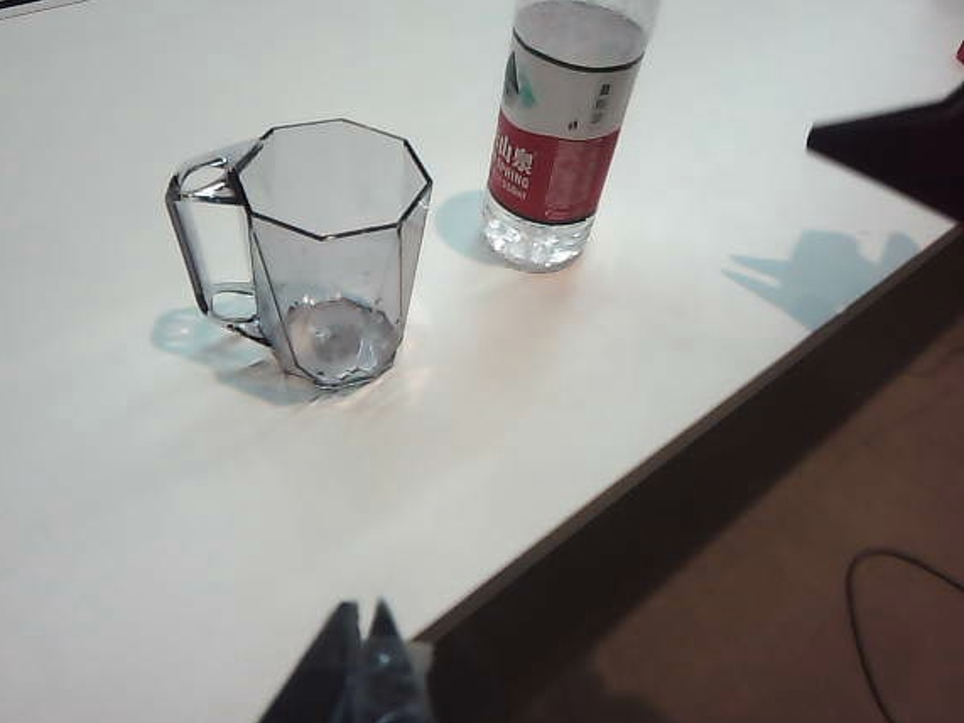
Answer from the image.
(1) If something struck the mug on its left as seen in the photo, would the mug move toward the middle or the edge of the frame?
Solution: the middle
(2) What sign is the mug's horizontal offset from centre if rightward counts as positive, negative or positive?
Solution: negative
